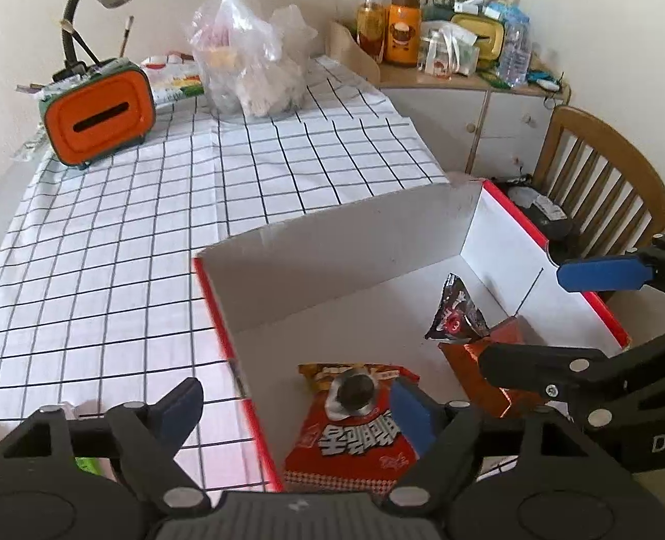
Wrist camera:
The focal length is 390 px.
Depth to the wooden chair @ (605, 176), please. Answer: About 803 millimetres from the camera.
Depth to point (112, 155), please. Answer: About 568 millimetres from the camera.
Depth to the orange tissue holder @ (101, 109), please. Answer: About 504 millimetres from the camera.
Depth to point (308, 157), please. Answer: About 564 millimetres from the camera.
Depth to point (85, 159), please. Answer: About 531 millimetres from the camera.
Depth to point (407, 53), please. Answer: About 789 millimetres from the camera.
